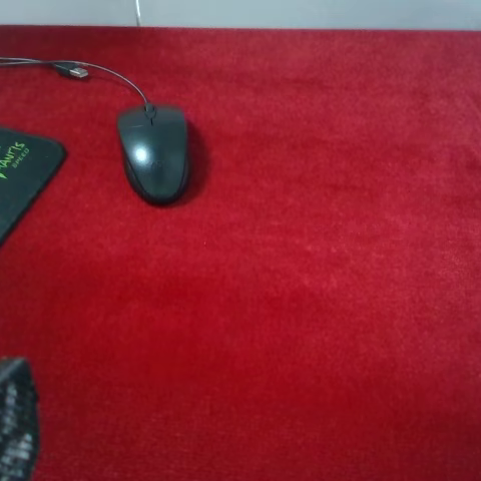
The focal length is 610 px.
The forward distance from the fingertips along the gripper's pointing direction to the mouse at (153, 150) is 368 mm.
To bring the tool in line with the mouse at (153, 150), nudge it left.
